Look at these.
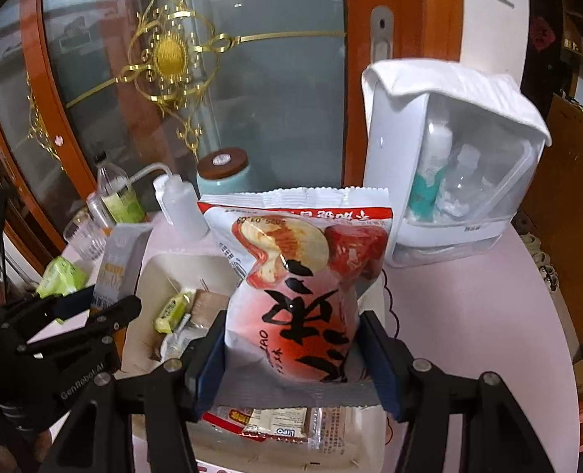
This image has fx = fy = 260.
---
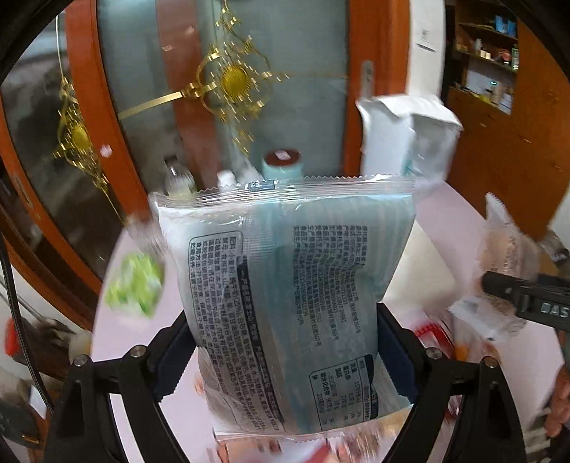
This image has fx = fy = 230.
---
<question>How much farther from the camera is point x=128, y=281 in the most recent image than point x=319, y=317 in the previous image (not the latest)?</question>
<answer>29.6 centimeters</answer>
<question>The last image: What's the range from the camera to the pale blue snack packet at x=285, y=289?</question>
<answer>Around 8.6 centimeters</answer>
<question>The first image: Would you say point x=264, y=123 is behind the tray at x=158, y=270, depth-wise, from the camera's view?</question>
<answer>Yes</answer>
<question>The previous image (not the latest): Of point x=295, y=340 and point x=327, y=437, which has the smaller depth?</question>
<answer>Point x=295, y=340</answer>
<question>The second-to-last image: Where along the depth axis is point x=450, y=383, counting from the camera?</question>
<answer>Around 6.4 centimeters</answer>
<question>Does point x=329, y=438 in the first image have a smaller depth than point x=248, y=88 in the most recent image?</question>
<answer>Yes</answer>
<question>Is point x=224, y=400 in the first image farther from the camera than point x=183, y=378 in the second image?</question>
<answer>No</answer>
